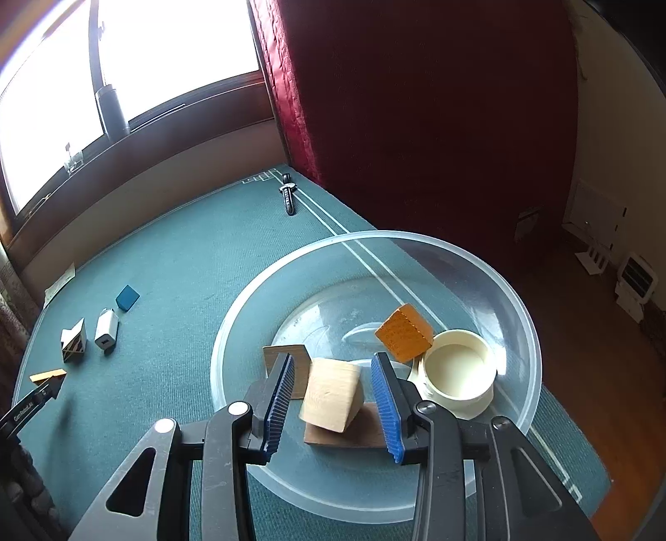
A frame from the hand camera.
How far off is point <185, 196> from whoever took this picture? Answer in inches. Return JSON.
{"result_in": 21.4}
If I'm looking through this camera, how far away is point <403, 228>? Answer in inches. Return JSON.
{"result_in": 21.9}
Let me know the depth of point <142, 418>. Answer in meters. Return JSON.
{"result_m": 0.158}
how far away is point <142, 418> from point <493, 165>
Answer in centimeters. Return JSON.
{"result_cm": 89.8}
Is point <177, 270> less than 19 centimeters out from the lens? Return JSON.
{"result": false}
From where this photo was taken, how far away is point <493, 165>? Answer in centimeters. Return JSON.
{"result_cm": 57.6}
